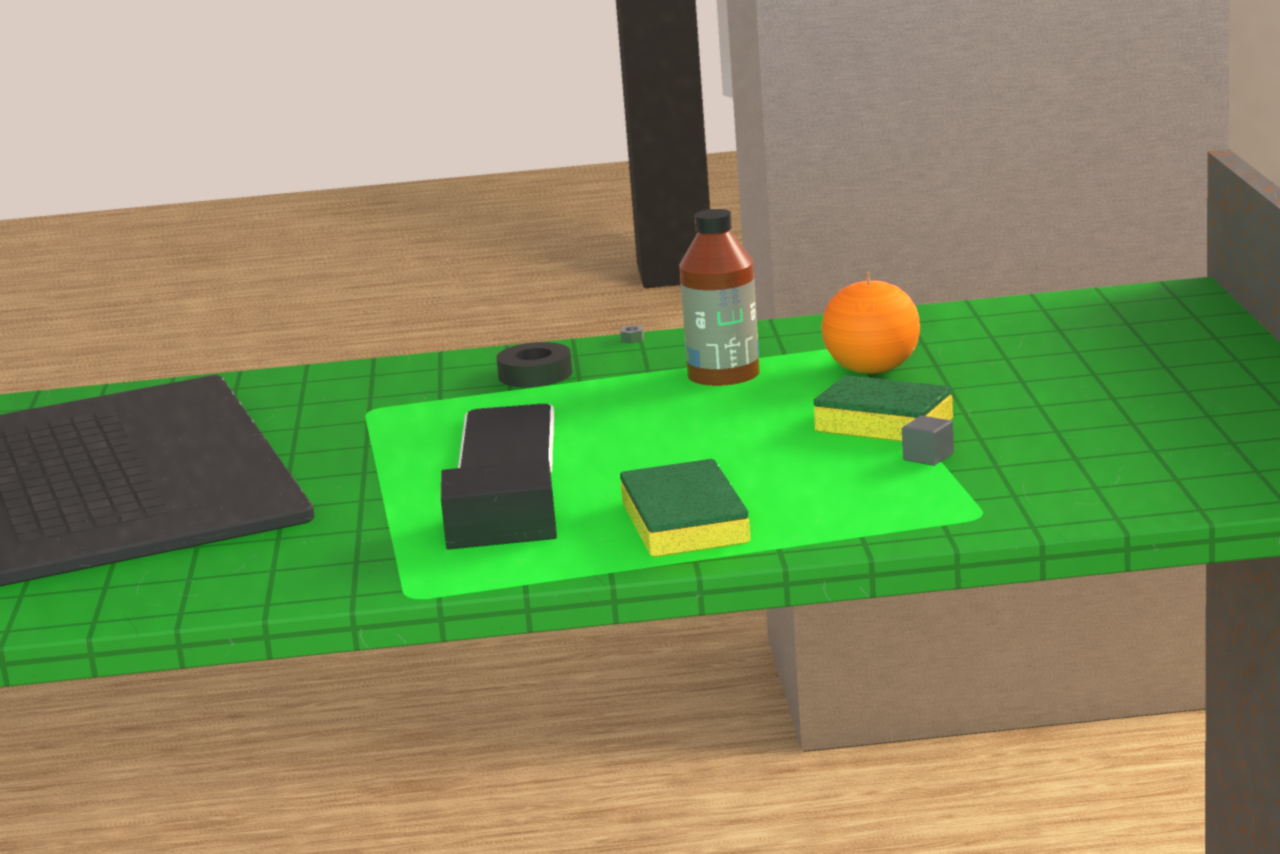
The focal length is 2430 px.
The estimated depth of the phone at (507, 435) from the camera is 1.93m.
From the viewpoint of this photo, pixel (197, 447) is 1.95m away.
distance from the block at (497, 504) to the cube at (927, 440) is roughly 0.33m
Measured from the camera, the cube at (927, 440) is 1.82m away.
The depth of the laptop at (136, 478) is 1.90m.
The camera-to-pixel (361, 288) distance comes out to 5.57m.
